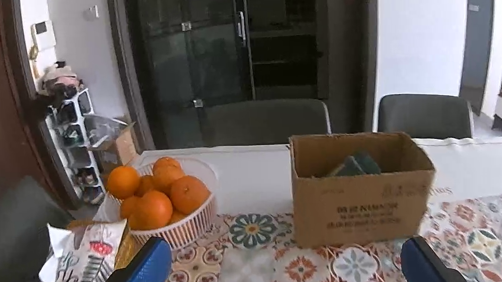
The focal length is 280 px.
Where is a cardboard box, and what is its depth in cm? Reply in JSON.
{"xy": [362, 196], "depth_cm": 42.5}
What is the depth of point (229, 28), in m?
1.498
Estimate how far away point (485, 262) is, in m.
0.403
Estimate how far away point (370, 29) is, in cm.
138.5
